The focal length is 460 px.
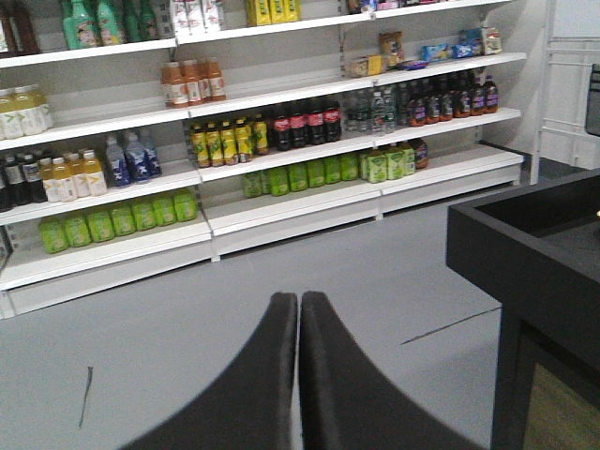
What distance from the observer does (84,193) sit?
205.0cm

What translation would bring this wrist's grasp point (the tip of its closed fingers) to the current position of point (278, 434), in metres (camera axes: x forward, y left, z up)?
(-0.060, 0.002, 0.001)

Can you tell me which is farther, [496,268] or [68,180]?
[68,180]

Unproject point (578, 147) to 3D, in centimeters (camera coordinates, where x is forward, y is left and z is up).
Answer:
(247.7, -149.7, 34.5)

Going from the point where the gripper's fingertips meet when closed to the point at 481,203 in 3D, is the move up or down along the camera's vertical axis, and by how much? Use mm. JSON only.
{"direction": "up", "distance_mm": 43}

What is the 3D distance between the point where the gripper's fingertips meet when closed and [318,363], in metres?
0.037

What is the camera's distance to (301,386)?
0.334 feet

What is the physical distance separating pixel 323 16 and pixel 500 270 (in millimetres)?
2125

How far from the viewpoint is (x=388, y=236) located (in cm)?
231.0

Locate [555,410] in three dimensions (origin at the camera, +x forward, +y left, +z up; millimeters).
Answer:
(683, -378, -289)

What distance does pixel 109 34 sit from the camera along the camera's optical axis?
1920mm

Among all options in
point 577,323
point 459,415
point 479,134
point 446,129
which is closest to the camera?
point 577,323

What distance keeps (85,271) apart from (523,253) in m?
1.947

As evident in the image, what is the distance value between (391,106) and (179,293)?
57.76 inches

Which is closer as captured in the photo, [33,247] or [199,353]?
[199,353]

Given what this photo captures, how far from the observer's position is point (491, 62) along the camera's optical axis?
2.517m

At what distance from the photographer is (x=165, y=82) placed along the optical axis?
7.191 ft

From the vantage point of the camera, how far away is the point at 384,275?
198.2cm

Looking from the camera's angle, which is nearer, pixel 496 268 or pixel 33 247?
pixel 496 268

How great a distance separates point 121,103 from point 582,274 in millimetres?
2208

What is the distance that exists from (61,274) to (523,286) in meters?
1.966

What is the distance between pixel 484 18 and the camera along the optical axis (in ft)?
9.212

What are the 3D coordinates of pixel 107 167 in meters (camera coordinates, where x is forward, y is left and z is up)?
(2.212, 0.896, 0.214)

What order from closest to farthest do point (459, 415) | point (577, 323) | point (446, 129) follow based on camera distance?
point (577, 323) → point (459, 415) → point (446, 129)

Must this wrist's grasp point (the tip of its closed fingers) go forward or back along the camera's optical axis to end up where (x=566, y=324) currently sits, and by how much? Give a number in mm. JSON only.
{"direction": "forward", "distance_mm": 418}

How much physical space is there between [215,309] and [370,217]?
105.2 centimetres

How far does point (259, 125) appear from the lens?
2322mm
